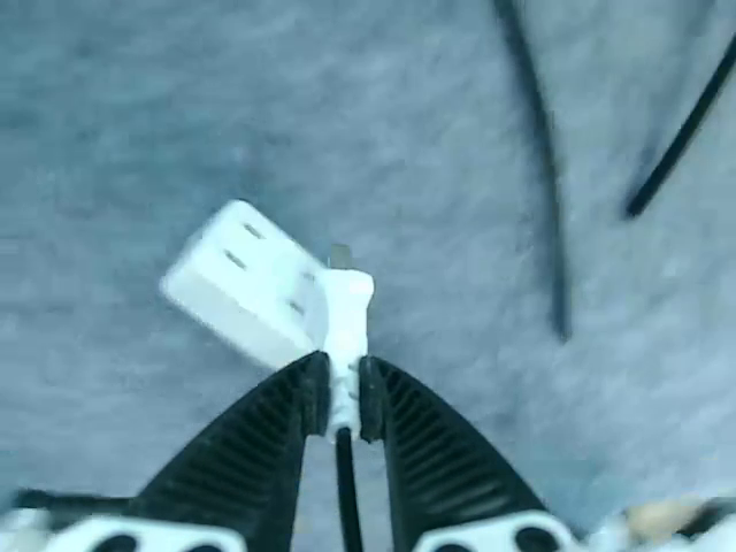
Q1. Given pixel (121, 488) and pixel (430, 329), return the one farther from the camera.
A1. It's pixel (121, 488).

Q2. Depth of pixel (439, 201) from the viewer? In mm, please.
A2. 153 mm from the camera.

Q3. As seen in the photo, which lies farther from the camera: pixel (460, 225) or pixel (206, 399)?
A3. Pixel (206, 399) lies farther out.

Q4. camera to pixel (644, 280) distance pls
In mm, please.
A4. About 163 mm.

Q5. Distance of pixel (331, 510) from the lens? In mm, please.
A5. Depth: 208 mm.

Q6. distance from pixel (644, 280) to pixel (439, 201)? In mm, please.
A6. About 70 mm apart.

